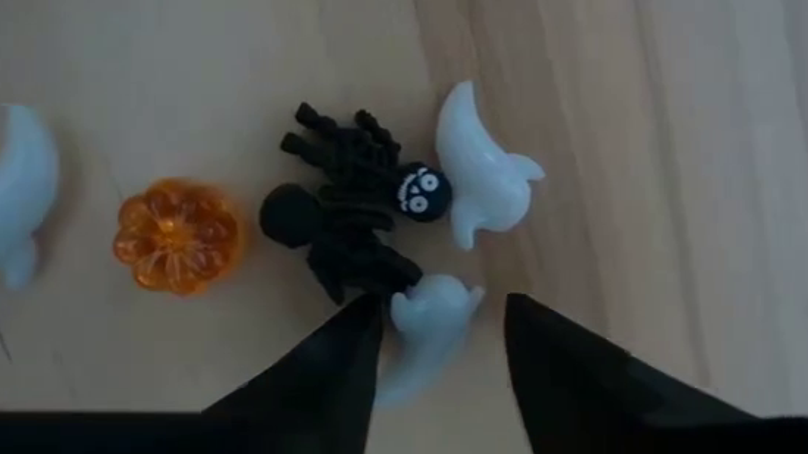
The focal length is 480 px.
Sweeping your gaze from the left side of the picture, which of the orange pumpkin near <178, 235> or the black spider near <353, 215> would you notice earlier? Return JSON.

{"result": "the orange pumpkin"}

Suppose the orange pumpkin near <178, 235> leans over sideways onto the black spider near <353, 215>. Which side of the orange pumpkin near <178, 235> should be propped, right or left, camera's view? Return JSON.

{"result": "right"}

